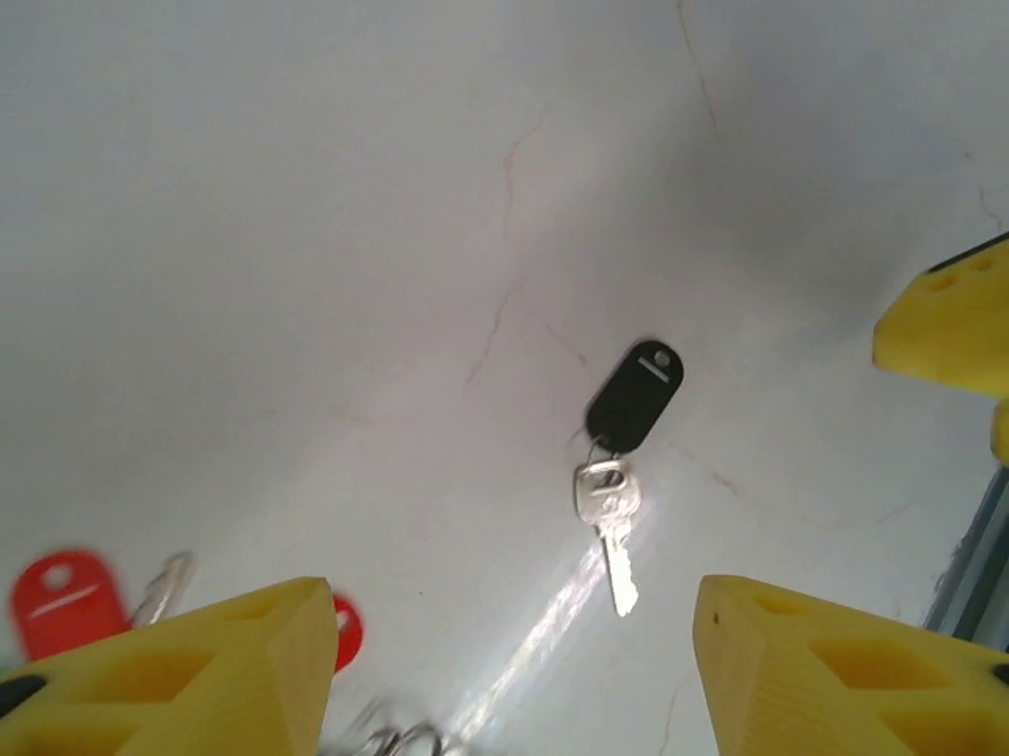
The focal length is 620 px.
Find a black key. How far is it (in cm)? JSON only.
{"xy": [621, 416], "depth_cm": 21.9}
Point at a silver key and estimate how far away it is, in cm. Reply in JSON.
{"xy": [607, 489], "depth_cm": 21.8}
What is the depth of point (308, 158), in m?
0.195
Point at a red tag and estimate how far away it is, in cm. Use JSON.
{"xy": [352, 629], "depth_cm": 17.9}
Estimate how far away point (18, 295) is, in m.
0.161
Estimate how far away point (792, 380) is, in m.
0.260
